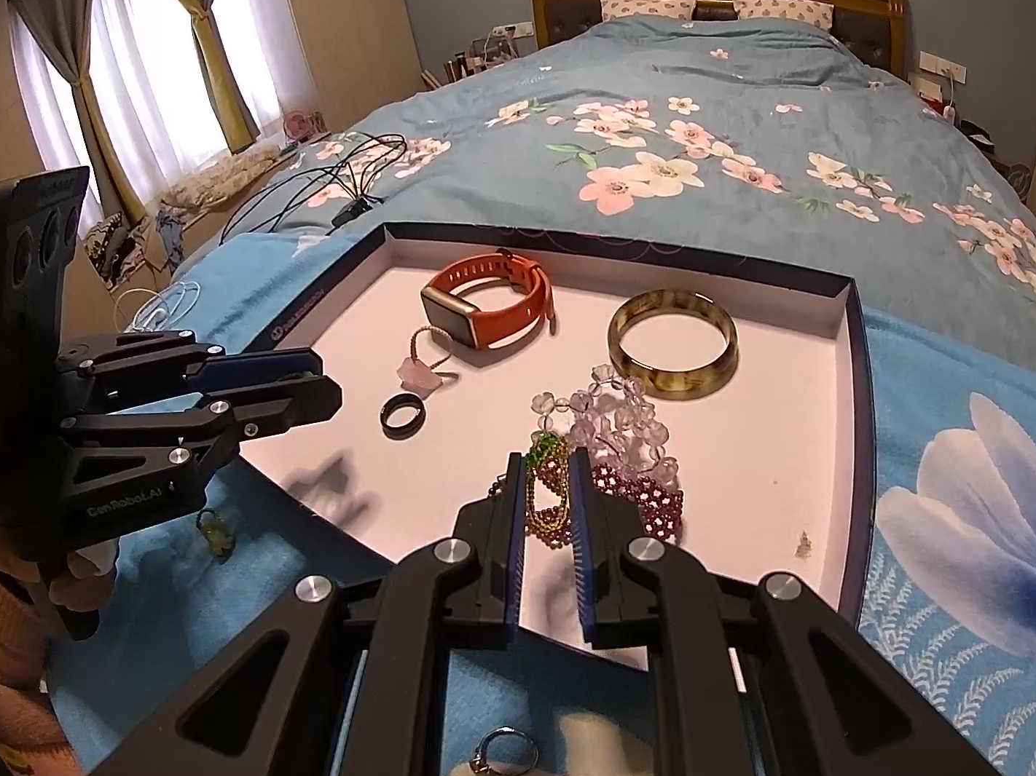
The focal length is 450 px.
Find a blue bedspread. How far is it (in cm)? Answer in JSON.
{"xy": [854, 182], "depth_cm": 52.3}
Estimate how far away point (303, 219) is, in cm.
68.7
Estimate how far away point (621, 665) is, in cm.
11.3
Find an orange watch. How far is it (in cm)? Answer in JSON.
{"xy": [474, 327], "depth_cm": 21.5}
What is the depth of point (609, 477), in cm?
15.7
